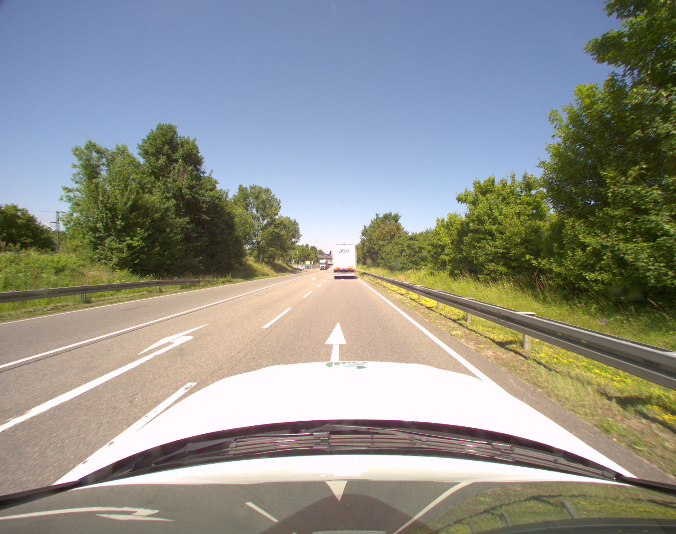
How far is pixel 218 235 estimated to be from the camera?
86.4ft

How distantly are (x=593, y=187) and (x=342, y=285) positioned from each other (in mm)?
14904

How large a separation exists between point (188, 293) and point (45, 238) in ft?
186

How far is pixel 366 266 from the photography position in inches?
2445

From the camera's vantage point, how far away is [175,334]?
5728 millimetres

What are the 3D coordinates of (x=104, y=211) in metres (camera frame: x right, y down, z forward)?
(-14.61, -3.27, 15.53)

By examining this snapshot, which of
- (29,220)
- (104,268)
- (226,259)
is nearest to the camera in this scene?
(104,268)

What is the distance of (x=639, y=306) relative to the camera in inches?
228

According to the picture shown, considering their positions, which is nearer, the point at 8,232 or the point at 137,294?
the point at 137,294

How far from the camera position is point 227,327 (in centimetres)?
633

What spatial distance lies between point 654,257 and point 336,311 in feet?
24.4

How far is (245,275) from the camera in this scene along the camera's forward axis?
30.0 m

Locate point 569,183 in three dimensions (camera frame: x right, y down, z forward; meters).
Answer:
(6.27, -2.24, 6.98)

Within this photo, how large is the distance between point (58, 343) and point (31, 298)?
533cm

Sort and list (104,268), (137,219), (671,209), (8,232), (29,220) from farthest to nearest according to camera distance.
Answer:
(29,220), (8,232), (137,219), (104,268), (671,209)

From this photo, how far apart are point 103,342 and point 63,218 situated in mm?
30679

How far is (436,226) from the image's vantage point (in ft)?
64.8

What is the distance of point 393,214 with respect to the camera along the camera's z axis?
2086 inches

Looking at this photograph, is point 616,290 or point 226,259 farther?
point 226,259

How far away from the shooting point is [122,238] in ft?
53.1

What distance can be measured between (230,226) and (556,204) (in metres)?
29.7

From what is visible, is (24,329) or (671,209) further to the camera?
(24,329)

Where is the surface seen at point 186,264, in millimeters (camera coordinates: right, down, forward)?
(-13204, -66, 21334)
